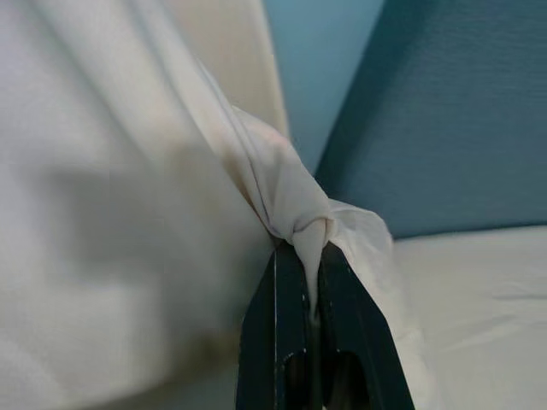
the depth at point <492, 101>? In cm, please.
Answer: About 37.4 centimetres
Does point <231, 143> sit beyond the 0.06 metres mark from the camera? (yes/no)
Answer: Yes
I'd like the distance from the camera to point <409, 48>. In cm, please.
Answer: About 32.7 centimetres
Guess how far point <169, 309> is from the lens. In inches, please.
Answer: About 3.4 inches
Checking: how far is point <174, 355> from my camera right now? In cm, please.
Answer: About 8.6 centimetres
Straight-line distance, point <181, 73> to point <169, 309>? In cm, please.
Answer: About 6.5 centimetres
